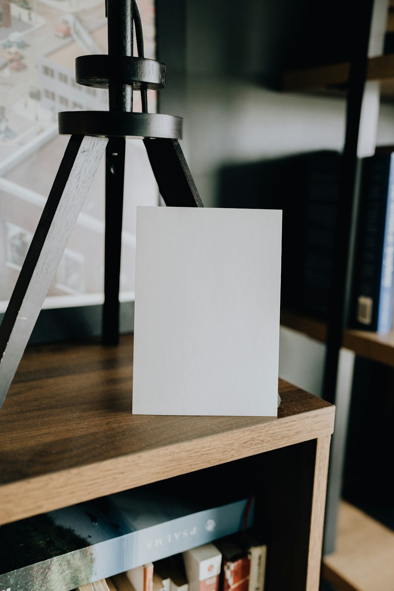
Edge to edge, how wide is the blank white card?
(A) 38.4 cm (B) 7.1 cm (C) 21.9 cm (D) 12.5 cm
(D) 12.5 cm
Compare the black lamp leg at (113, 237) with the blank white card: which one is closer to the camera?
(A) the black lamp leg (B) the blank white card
(B) the blank white card
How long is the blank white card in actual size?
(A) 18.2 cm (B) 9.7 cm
(A) 18.2 cm
